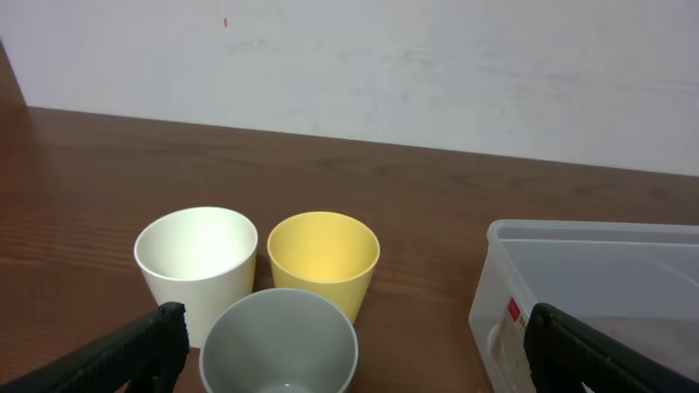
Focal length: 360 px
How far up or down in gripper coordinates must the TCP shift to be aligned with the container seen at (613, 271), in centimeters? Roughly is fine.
In the gripper's frame, the vertical correction needed to align with the container seen at (613, 271) is 11 centimeters down.
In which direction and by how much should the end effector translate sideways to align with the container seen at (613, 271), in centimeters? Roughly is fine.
I'd say 22 centimeters to the right.
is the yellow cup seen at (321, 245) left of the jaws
yep
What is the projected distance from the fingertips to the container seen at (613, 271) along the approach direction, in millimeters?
That'd be 166 millimeters.
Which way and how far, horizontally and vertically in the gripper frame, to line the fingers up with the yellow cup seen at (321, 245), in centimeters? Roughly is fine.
Move 2 centimeters to the left and 9 centimeters down.
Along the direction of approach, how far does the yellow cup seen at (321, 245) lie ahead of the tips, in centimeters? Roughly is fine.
It's 17 centimeters.
